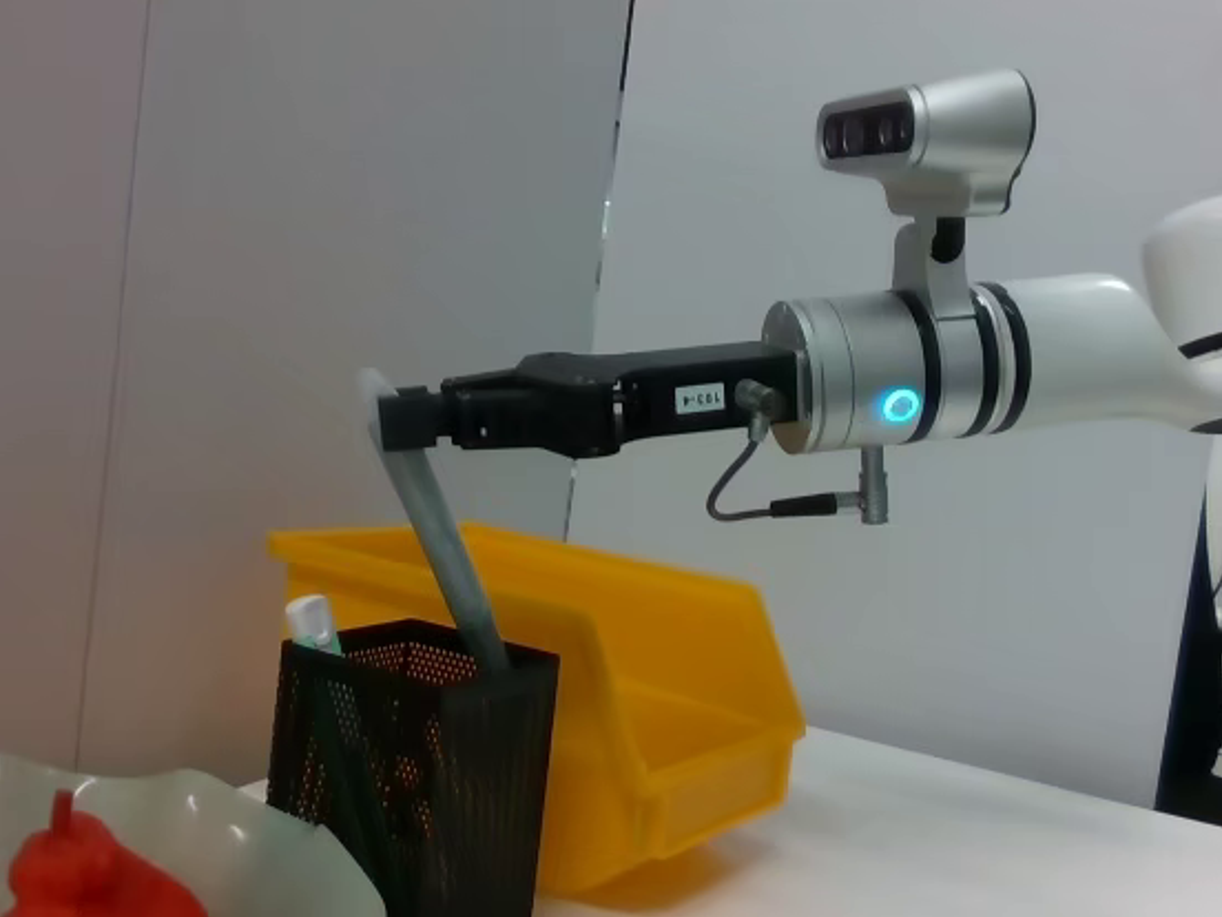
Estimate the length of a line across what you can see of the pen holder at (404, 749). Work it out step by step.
Real span ≈ 9.5 cm
Edge pixels: (268, 792), (541, 821)
Apparent span = √((541 − 268)² + (821 − 792)²) = 275 px
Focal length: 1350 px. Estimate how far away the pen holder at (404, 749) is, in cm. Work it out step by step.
Depth = focal length × real span / apparent span = 1350 × 9.5 / 275 = 46.6 cm
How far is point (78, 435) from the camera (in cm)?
56.2
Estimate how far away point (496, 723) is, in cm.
45.6
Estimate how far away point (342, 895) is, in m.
0.399
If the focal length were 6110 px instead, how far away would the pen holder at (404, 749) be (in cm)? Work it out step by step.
Depth = focal length × real span / apparent span = 6110 × 9.5 / 275 = 211.1 cm
